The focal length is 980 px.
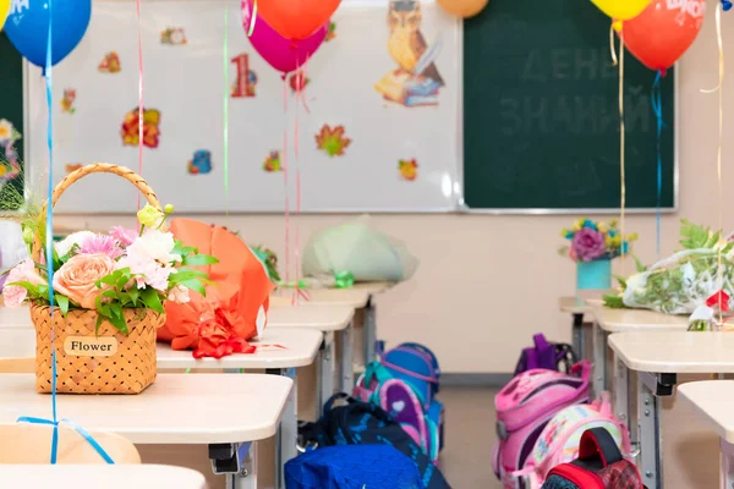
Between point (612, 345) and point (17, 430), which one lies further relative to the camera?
point (612, 345)

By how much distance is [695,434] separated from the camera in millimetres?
2316

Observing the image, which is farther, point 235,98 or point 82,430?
point 235,98

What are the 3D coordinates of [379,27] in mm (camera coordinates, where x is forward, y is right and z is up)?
(5070, 66, 1119)

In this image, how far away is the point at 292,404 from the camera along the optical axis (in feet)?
6.90

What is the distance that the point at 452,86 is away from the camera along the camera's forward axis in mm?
5027

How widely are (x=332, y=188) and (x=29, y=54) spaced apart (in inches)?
74.7

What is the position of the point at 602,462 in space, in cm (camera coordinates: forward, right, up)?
(177, 42, -39)

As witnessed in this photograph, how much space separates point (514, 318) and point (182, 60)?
87.3 inches

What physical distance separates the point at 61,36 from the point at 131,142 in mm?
1624

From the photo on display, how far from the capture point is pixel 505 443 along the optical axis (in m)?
3.24

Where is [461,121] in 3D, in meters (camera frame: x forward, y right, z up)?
(5.04, 0.49, 0.63)

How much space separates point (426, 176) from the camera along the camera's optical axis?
5074 millimetres

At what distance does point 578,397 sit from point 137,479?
2267 mm

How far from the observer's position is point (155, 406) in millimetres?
1524

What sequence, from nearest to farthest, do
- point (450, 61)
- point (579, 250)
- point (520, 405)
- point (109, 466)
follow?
1. point (109, 466)
2. point (520, 405)
3. point (579, 250)
4. point (450, 61)

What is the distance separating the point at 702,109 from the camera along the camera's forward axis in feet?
16.3

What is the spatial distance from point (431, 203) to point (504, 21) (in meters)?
1.00

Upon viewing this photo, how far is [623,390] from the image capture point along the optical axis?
2576mm

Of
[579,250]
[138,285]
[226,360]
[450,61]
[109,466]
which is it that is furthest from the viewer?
[450,61]

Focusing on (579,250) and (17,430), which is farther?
(579,250)

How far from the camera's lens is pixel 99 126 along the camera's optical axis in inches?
206

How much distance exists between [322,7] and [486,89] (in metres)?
2.10
